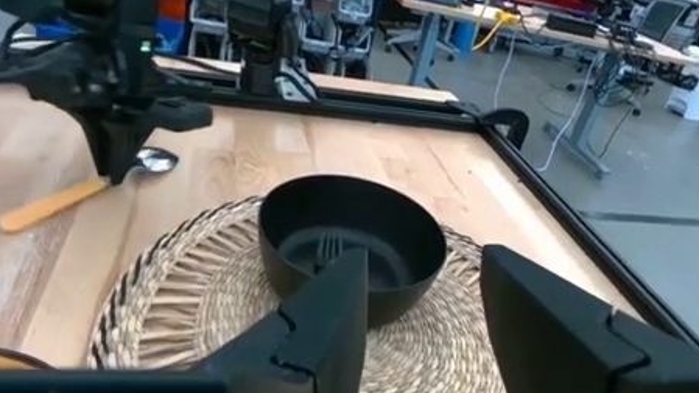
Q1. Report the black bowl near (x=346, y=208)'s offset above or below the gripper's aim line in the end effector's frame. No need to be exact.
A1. down by 14 centimetres

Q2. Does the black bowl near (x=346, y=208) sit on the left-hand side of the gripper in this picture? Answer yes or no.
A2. yes

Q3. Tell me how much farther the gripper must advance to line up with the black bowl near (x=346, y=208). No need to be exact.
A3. 35 centimetres

